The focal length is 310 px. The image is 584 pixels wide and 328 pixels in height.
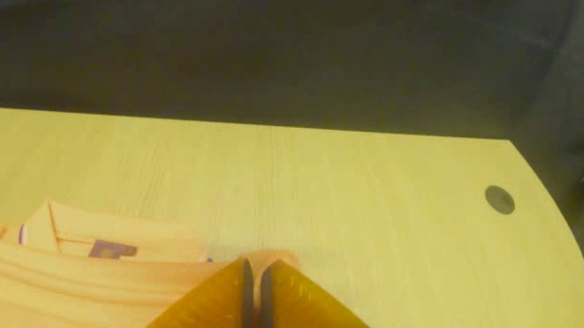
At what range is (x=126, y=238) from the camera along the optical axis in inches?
8.64

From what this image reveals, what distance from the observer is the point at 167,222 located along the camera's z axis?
0.811 feet

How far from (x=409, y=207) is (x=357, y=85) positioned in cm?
17.9

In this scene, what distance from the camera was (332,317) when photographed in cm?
9.7

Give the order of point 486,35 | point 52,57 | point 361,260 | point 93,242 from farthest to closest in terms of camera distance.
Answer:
point 486,35 → point 52,57 → point 361,260 → point 93,242

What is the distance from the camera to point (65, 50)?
0.28 m

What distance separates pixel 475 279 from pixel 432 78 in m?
0.29

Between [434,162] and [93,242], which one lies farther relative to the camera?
[434,162]

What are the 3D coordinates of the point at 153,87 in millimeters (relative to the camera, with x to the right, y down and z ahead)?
(-173, -106, 338)

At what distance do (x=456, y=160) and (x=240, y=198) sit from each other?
0.30 metres

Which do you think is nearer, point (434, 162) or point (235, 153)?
point (235, 153)

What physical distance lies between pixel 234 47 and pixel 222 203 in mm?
196

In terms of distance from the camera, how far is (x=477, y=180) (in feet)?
1.18

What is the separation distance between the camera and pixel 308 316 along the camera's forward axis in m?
0.10

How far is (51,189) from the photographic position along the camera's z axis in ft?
0.78

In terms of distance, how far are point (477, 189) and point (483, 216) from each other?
50 mm

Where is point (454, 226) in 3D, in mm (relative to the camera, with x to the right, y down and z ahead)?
(183, 82, 298)

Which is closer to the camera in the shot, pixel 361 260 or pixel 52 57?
pixel 361 260

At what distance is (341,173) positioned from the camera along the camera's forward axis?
13.23 inches

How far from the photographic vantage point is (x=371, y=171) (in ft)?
1.13

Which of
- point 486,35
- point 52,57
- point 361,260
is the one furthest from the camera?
point 486,35

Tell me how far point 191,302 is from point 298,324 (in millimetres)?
42

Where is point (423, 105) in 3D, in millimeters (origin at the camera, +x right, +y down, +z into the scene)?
(188, -88, 393)
